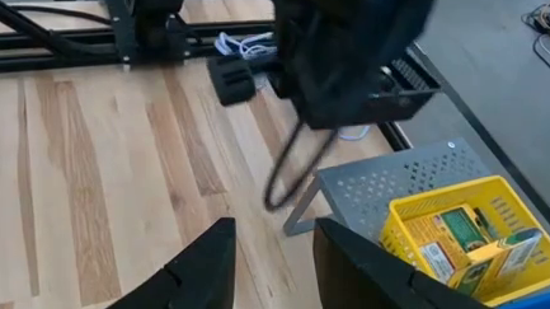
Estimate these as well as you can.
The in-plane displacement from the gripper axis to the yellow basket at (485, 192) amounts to 258 mm right and 130 mm down.
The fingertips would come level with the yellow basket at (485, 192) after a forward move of 309 mm.
